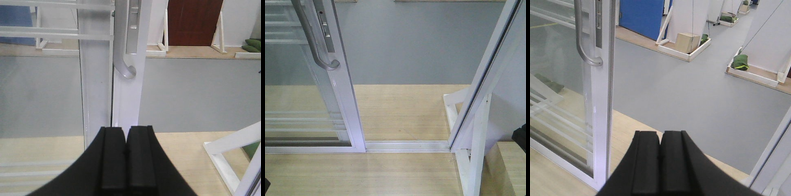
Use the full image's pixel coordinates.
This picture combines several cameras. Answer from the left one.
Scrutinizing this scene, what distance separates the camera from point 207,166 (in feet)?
3.883

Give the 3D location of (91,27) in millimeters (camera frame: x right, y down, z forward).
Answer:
(-85, -145, 468)

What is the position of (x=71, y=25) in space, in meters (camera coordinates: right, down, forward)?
(-0.129, -0.147, 0.463)

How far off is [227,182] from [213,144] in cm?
22.3

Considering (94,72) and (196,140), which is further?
(196,140)

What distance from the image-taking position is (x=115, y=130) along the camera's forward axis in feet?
0.359

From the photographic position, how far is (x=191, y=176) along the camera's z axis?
111.8 cm

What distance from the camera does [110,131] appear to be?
0.354ft

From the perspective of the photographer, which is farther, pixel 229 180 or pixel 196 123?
pixel 196 123

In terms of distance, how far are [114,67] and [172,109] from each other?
51.01 inches

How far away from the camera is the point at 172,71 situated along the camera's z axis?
238.1 cm

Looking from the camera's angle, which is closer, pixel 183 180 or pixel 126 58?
pixel 183 180

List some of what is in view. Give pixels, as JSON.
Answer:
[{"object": "dark red door", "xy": [193, 22]}]

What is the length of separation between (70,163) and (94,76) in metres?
0.348

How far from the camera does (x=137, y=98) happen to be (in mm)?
568

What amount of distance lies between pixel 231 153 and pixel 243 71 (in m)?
1.598

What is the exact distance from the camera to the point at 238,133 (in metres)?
1.028

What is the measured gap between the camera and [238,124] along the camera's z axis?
161.5 cm
